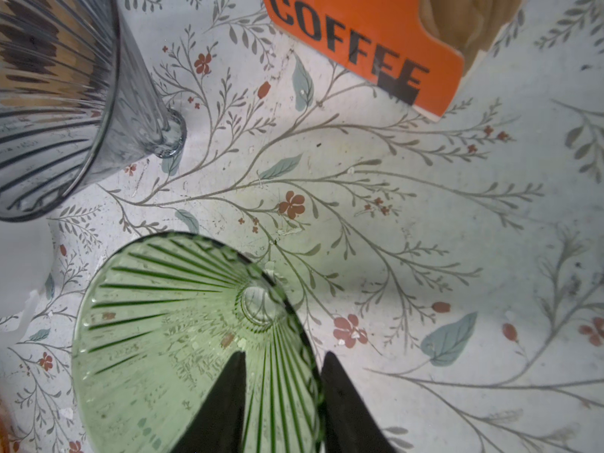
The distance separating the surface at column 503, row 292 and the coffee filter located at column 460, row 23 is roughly 11.4 centimetres.
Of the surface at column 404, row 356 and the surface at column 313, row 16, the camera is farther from the surface at column 404, row 356.
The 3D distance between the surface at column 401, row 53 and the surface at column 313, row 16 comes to 4.6 centimetres.
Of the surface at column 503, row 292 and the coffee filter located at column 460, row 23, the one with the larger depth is the surface at column 503, row 292.
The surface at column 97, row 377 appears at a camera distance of 9.5 centimetres.
